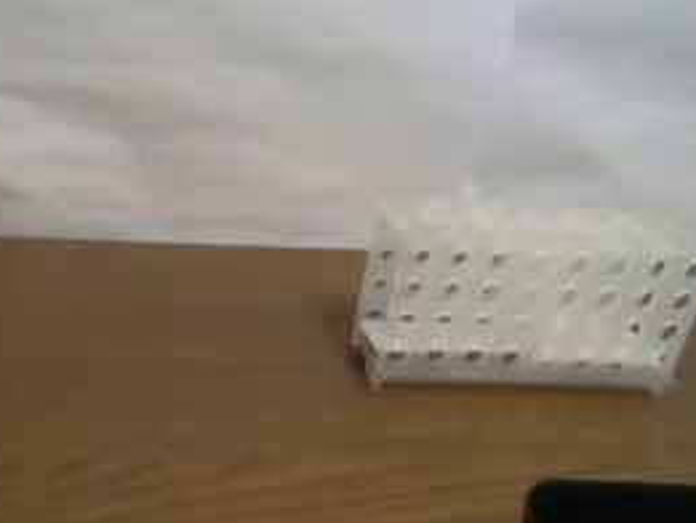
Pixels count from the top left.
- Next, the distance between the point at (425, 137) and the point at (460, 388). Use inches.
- 8.3 in
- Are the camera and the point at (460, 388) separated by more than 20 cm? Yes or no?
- yes
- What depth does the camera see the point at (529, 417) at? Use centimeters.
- 49.9 cm
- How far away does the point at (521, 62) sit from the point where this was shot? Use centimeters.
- 64.5 cm
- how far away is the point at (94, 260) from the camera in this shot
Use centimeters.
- 58.8 cm
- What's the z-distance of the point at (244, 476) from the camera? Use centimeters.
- 40.0 cm
